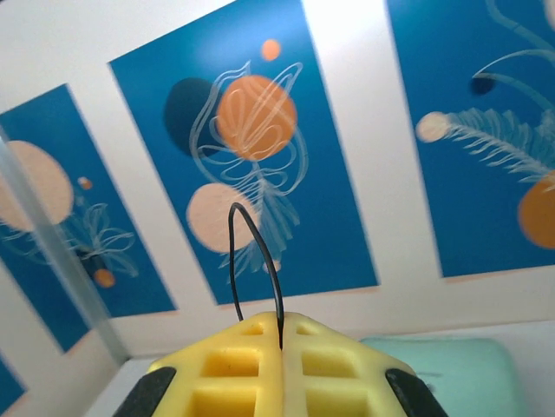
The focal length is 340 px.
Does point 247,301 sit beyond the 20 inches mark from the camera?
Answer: Yes.
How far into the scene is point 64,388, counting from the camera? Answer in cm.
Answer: 88 centimetres.
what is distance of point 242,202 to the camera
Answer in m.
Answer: 0.74 metres.
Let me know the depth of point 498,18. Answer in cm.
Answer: 50 centimetres.
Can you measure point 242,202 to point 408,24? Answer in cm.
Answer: 45 centimetres.
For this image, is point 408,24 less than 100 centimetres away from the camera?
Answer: Yes.
